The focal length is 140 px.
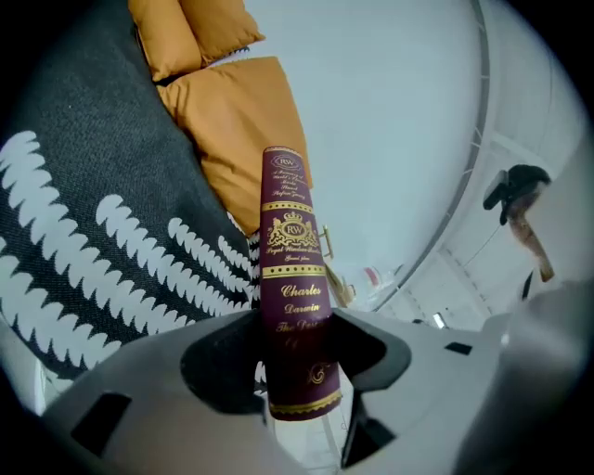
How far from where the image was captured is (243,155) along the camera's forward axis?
13.72 inches

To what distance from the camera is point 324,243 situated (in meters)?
1.075

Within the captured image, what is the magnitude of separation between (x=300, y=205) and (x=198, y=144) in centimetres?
34.5

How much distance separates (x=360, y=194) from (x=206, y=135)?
35.22 inches

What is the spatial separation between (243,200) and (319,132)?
50.2 centimetres

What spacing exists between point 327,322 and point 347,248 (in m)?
1.252

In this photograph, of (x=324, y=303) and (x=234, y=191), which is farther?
(x=234, y=191)

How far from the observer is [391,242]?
1413 millimetres

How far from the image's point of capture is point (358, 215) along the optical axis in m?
1.002

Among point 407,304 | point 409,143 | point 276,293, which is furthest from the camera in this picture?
point 407,304

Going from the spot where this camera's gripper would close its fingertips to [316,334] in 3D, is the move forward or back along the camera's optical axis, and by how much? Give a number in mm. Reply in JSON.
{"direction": "back", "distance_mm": 23}

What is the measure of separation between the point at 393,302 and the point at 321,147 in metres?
5.394

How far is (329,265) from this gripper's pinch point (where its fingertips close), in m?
1.341

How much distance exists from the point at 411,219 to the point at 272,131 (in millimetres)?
1546

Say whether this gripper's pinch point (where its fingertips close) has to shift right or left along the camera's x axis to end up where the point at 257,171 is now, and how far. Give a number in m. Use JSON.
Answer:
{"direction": "left", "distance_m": 0.125}

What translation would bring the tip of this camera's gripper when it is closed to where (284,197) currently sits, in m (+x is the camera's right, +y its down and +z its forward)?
(-0.018, -0.089, 0.006)

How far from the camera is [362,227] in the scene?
3.640 feet

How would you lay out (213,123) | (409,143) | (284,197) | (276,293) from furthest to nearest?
(409,143), (213,123), (284,197), (276,293)

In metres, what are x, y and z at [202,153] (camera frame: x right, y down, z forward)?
(-0.234, -0.214, 0.281)

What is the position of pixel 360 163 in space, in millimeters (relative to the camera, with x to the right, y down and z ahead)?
(376, -440, 720)

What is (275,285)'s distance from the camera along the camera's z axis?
0.097 m

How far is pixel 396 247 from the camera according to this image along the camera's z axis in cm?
152.9

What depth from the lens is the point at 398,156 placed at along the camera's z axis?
717 millimetres

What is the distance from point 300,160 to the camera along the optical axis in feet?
0.459

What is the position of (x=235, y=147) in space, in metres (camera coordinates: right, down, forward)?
(-0.166, -0.248, 0.325)

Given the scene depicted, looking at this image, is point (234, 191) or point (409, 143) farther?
point (409, 143)

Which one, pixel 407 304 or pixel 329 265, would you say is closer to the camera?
pixel 329 265
